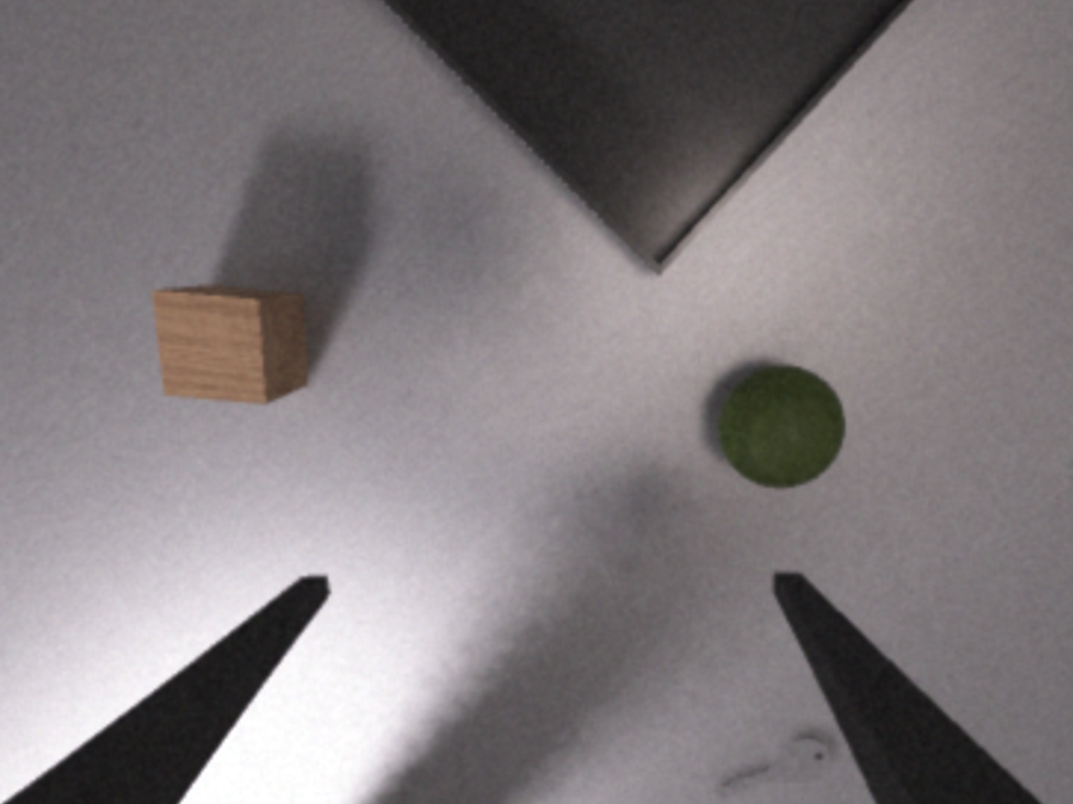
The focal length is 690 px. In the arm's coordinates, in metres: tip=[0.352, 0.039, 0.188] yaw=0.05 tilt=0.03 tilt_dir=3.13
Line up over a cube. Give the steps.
Cube: at (232, 344)
Where the gripper would land: (576, 446)
Offset right in the image ≈ -0.102 m
Offset up in the image ≈ 0.040 m
Image right, in the arm's axes = (cos(yaw), sin(yaw)) = (cos(0.05), sin(0.05)) = (0.999, 0.050)
Image up, in the arm's axes = (-sin(yaw), cos(yaw)) = (-0.050, 0.999)
Move = offset right × image right + offset up × image up = -0.102 × (0.999, 0.050) + 0.040 × (-0.050, 0.999) = (-0.104, 0.035) m
Target = tip + move = (0.352, 0.039) + (-0.104, 0.035) = (0.248, 0.074) m
Length of the move = √((-0.104)² + 0.035²) = 0.110 m
Lined up before moving (within 0.02 m)? 0.110 ≥ 0.02, so no
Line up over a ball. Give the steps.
Ball: at (781, 427)
Where the gripper would land: (576, 446)
Offset right in the image ≈ 0.063 m
Offset up in the image ≈ 0.017 m
Image right, in the arm's axes = (cos(yaw), sin(yaw)) = (cos(0.05), sin(0.05)) = (0.999, 0.050)
Image up, in the arm's axes = (-sin(yaw), cos(yaw)) = (-0.050, 0.999)
Move = offset right × image right + offset up × image up = 0.063 × (0.999, 0.050) + 0.017 × (-0.050, 0.999) = (0.062, 0.020) m
Target = tip + move = (0.352, 0.039) + (0.062, 0.020) = (0.414, 0.059) m
Length of the move = √(0.062² + 0.020²) = 0.065 m
Lined up before moving (within 0.02 m)? 0.065 ≥ 0.02, so no
